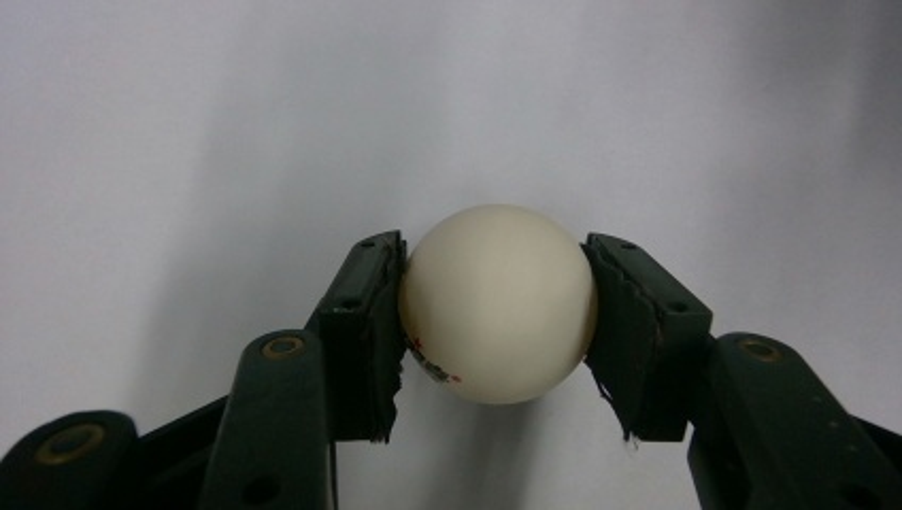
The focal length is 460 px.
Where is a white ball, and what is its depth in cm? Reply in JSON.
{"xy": [496, 302], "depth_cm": 6.8}
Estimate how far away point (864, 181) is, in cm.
13.1
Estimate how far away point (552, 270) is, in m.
0.07
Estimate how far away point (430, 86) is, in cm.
13.7
